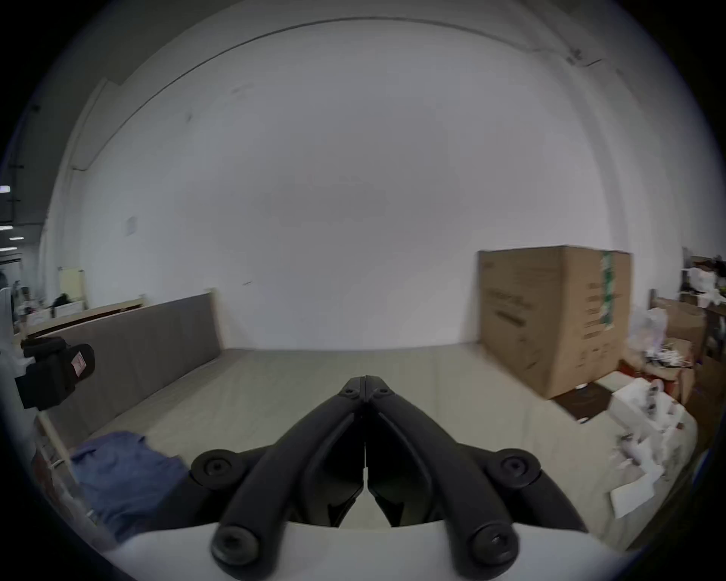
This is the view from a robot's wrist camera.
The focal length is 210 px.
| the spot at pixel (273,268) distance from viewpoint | 1076 millimetres |
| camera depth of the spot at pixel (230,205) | 1031 millimetres |
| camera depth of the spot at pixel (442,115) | 899 millimetres |
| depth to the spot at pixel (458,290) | 1048 millimetres |
